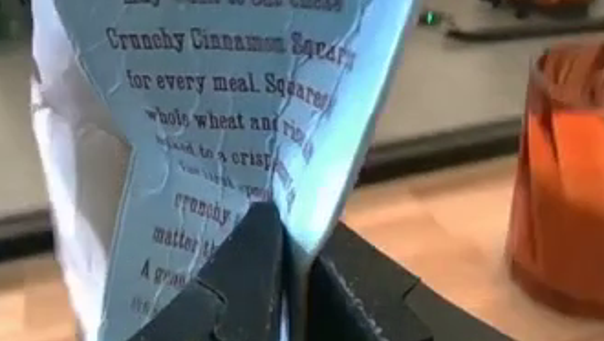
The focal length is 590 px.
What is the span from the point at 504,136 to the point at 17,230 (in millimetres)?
316

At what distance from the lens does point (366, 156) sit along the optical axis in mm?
396

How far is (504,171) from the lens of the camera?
40.6 centimetres

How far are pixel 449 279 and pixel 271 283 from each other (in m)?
0.26

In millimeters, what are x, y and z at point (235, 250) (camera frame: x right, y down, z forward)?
(-10, 11, 85)

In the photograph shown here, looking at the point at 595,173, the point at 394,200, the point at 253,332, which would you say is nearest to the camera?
the point at 253,332

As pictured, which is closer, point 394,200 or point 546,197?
point 546,197

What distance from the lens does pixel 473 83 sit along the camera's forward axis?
2279 mm

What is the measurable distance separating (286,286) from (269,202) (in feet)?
0.05

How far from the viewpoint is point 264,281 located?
0.248 ft

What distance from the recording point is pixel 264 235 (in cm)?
9.1

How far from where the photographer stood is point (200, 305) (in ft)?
0.23

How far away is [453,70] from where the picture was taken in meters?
2.37

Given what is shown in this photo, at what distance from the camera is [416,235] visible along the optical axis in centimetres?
35.1

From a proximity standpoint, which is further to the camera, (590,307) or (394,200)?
(394,200)

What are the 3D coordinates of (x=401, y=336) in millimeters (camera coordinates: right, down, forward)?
(10, 17, 64)

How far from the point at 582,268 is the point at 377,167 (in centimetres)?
13.8

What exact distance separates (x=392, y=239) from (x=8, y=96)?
2404mm

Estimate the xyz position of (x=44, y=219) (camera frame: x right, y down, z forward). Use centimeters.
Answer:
(-14.3, 2.7, 31.9)

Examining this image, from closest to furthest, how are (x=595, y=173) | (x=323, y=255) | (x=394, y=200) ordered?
(x=323, y=255), (x=595, y=173), (x=394, y=200)

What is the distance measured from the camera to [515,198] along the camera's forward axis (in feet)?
1.04

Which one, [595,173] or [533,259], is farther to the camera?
[533,259]

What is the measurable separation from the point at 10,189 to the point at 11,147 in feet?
0.88
